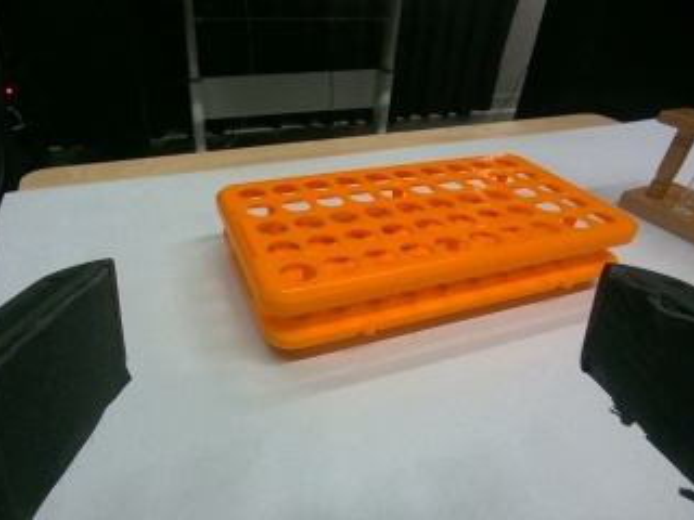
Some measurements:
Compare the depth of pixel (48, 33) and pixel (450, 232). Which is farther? pixel (48, 33)
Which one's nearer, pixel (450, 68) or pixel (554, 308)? pixel (554, 308)
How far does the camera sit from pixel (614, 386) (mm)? 86 mm
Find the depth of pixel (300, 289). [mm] 222 mm
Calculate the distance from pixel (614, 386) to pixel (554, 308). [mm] 235 mm
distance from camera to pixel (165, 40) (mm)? 1887 mm
